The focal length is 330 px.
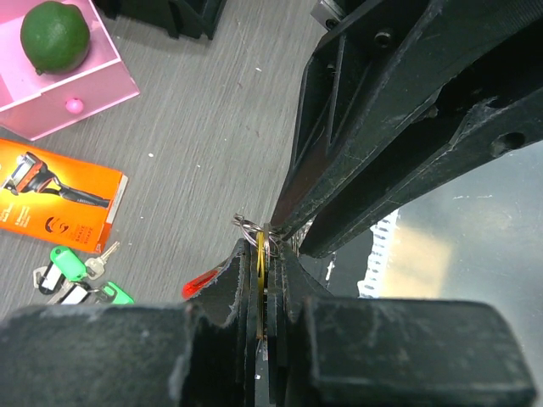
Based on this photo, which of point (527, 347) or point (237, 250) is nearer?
point (237, 250)

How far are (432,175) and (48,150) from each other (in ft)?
1.474

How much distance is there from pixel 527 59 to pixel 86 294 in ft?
1.417

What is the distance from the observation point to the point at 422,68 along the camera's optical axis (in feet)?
0.300

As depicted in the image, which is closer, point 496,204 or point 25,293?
point 25,293

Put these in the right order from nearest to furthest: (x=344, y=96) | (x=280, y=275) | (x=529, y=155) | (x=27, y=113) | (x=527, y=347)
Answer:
(x=280, y=275) → (x=344, y=96) → (x=27, y=113) → (x=527, y=347) → (x=529, y=155)

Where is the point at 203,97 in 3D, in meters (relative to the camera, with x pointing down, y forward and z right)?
(-0.143, 0.440, -0.092)

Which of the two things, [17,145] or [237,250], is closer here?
[237,250]

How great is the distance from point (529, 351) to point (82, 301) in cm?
55.8

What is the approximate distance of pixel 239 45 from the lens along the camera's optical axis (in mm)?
458

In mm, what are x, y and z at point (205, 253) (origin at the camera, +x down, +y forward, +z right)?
(59, 407, -81)

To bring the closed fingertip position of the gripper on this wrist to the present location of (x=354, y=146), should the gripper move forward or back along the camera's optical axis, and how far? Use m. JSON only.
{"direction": "back", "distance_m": 0.042}

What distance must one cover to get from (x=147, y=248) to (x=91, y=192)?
0.302 ft

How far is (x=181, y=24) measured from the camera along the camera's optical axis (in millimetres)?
423

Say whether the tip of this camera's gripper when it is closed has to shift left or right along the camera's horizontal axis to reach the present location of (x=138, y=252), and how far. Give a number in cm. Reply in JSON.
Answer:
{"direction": "left", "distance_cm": 15.8}

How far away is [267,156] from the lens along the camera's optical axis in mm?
435

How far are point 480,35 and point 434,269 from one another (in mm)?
401

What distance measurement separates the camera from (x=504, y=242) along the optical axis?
44.5 centimetres

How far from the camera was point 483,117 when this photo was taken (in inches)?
3.96

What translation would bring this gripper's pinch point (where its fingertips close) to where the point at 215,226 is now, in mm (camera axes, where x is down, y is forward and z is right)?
(8, 264, -68)

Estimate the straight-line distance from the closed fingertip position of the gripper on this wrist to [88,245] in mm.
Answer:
304

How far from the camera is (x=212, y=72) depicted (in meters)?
0.447

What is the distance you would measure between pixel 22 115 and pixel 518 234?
63.2 cm

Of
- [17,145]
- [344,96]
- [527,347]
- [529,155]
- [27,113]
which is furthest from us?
[529,155]

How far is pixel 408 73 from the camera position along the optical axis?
0.305 ft

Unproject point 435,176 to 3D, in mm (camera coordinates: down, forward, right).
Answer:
(-10, 113, 56)

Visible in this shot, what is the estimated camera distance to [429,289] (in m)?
0.425
